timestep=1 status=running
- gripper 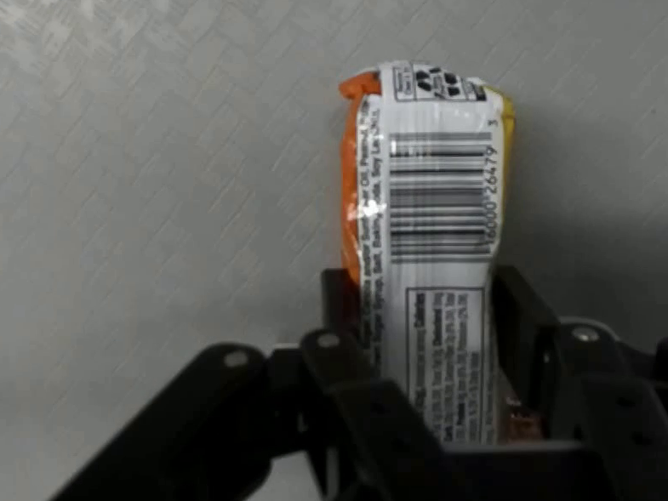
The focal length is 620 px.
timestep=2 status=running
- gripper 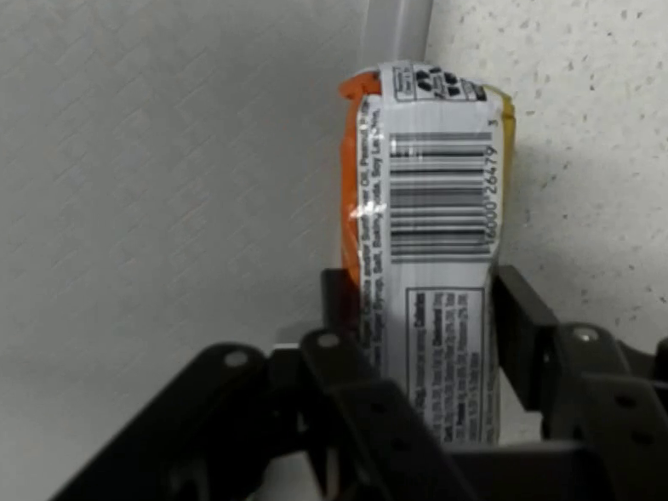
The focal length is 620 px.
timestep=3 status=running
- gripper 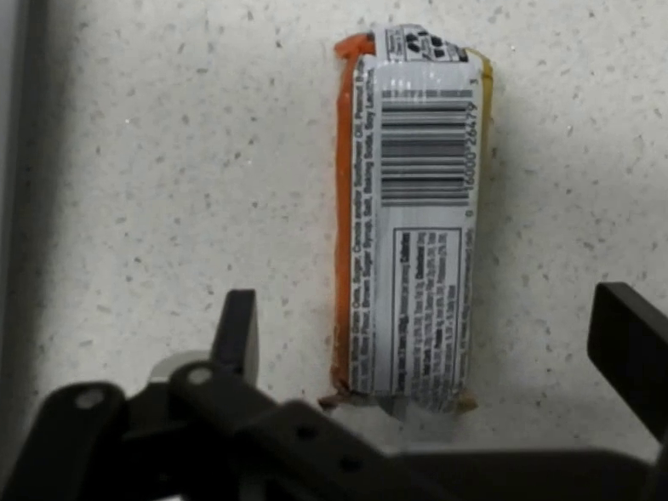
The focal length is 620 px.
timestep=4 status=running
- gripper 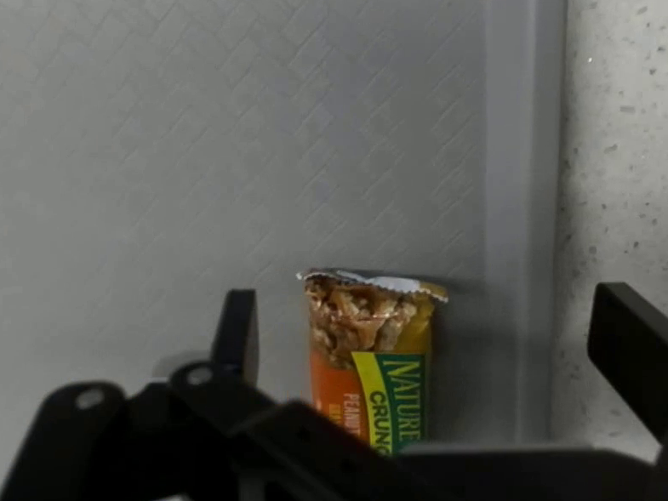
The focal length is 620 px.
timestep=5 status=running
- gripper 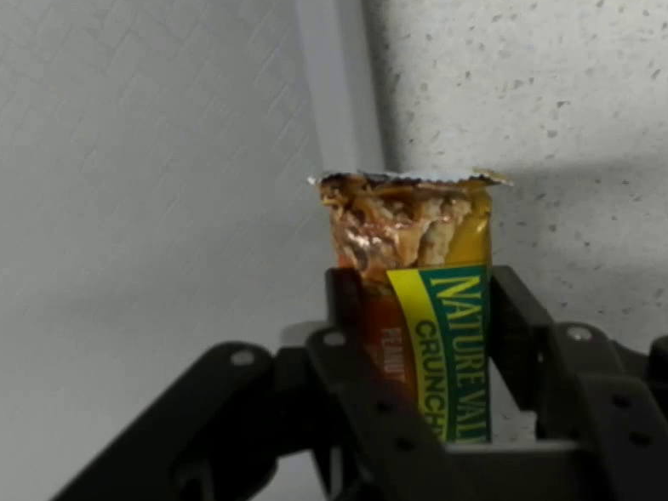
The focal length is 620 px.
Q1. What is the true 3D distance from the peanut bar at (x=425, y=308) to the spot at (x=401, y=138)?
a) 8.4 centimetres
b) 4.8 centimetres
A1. a)

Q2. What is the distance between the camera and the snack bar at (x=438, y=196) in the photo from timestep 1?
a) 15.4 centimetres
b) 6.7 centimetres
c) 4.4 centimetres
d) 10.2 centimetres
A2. a)

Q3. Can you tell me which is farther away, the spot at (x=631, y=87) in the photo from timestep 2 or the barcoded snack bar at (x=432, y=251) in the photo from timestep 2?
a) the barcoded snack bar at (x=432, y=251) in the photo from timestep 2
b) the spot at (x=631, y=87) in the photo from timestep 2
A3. b)

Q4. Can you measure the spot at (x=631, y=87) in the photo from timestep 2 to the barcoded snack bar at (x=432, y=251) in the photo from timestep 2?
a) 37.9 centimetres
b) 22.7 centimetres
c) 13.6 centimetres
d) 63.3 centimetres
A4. c)

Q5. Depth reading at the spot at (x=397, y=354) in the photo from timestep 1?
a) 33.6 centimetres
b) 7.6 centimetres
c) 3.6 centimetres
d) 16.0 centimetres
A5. d)

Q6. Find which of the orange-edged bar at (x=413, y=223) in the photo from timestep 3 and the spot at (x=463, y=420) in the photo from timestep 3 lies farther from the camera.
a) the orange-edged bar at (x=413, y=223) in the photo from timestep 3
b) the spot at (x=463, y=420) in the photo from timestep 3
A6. b)

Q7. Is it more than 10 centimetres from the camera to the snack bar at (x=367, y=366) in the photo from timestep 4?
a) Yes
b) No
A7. a)

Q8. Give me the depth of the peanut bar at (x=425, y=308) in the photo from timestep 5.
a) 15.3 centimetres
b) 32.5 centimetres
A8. a)

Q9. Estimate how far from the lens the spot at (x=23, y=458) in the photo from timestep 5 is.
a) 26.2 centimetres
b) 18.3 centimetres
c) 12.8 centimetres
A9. a)

